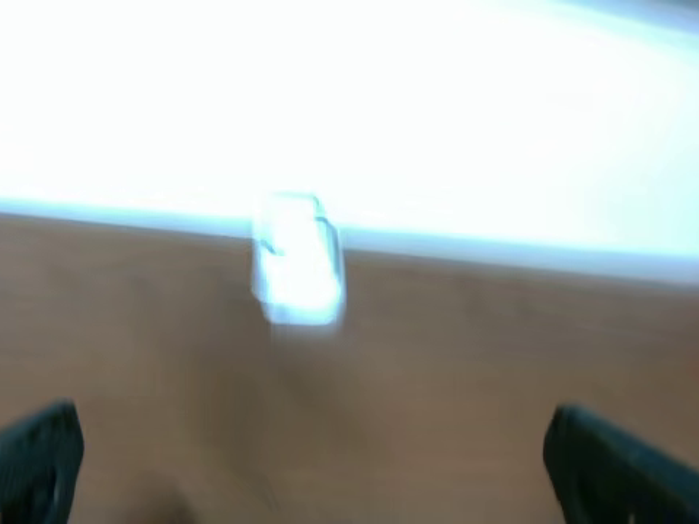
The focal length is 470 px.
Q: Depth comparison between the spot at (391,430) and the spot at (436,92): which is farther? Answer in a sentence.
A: The spot at (436,92) lies farther out.
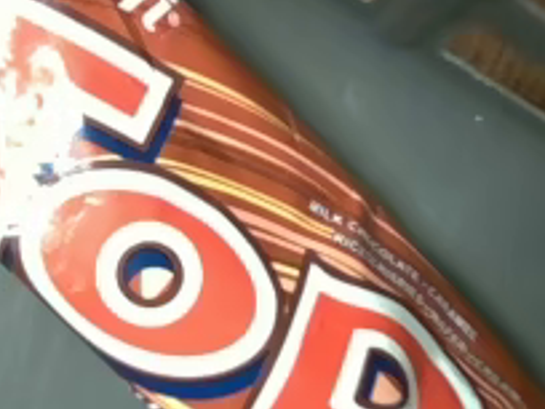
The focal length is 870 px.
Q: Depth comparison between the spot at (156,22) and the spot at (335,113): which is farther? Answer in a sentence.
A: The spot at (335,113) lies farther out.
